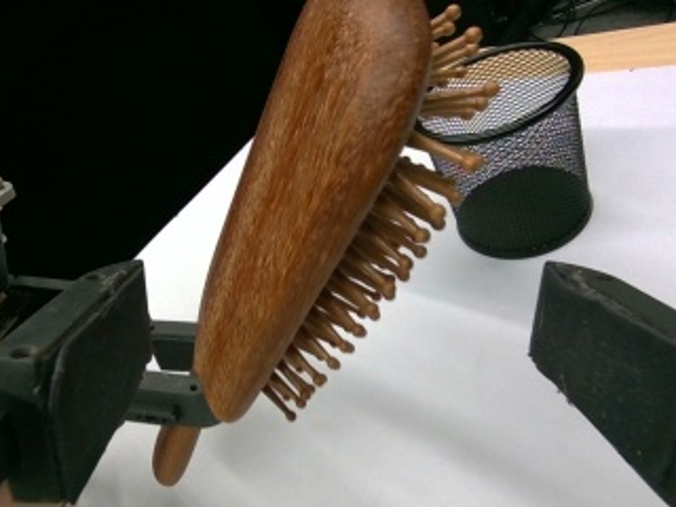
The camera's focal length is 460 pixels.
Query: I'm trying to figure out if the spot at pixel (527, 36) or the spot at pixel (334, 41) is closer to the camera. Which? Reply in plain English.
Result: Between the spot at pixel (527, 36) and the spot at pixel (334, 41), the one that comes first in depth is the spot at pixel (334, 41).
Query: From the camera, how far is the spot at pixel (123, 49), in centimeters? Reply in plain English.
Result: The distance from the camera to the spot at pixel (123, 49) is 114.5 cm.
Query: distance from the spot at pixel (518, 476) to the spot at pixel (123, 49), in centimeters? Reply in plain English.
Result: The distance of the spot at pixel (518, 476) from the spot at pixel (123, 49) is about 129.3 cm.
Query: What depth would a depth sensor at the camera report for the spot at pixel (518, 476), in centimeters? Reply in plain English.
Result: Along the camera's viewing axis, the spot at pixel (518, 476) is 21.5 cm out.
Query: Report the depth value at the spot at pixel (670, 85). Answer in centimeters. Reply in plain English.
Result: From the lens, the spot at pixel (670, 85) is about 33.9 cm away.
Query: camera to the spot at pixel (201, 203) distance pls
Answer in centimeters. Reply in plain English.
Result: In this image, the depth of the spot at pixel (201, 203) is roughly 54.0 cm.
